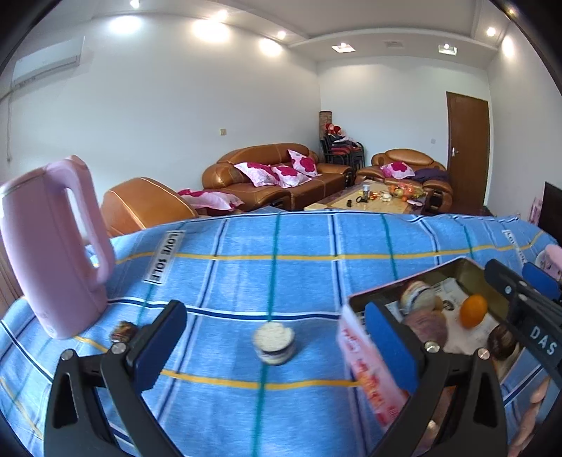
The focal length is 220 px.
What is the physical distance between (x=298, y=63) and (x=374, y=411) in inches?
177.70

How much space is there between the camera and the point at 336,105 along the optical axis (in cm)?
362.7

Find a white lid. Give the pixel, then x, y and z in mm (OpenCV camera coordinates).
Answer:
(274, 343), at (0, 83, 160)

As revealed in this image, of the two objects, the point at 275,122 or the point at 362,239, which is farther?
the point at 275,122

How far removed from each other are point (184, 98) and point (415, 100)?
12.259 ft

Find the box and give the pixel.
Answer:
(369, 373)

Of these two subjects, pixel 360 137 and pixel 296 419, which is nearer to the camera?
pixel 296 419

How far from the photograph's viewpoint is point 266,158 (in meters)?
2.619

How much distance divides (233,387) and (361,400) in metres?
0.106

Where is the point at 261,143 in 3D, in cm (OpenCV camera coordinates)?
(-19.8, -140.2, 287.9)

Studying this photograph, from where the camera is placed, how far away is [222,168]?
2223 millimetres

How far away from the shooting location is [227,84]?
218.5 cm

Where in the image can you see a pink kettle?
(53, 246)

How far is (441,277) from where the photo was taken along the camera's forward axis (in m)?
0.208

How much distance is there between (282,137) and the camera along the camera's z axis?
3.167 meters

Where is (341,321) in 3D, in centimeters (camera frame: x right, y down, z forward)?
(5.8, 7.0, 17.2)

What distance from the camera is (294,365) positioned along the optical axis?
16.4cm

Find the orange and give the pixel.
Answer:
(472,311)

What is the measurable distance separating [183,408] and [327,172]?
328.5cm

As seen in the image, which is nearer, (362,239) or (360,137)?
(362,239)

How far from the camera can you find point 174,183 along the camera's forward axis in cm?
208.5
